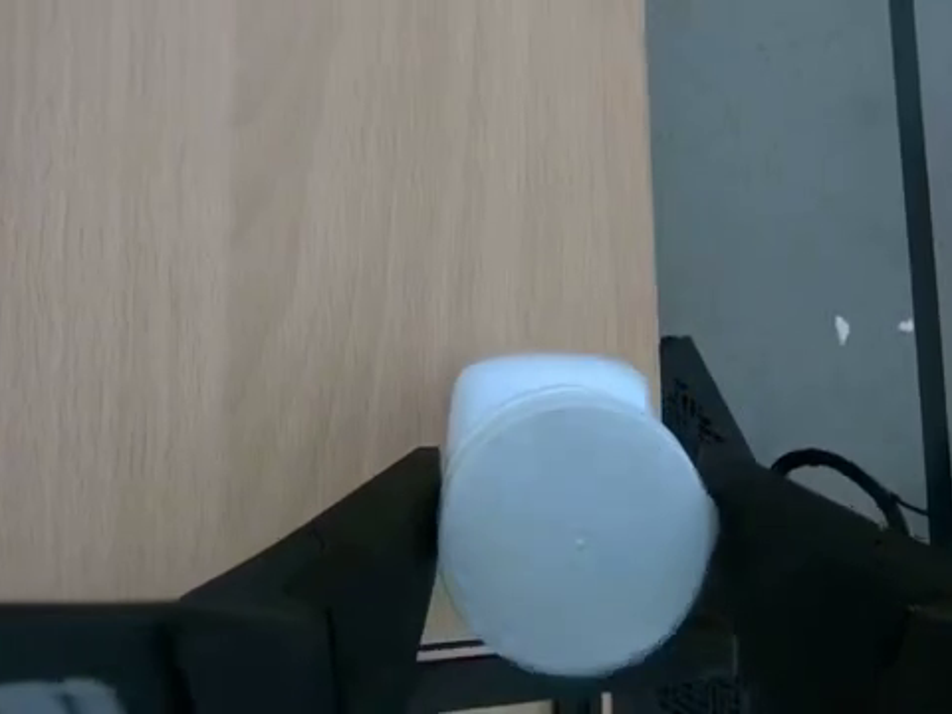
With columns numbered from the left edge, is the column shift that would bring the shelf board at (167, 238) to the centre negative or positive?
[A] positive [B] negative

[A] positive

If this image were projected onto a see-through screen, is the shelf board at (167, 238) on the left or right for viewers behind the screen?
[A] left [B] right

[B] right

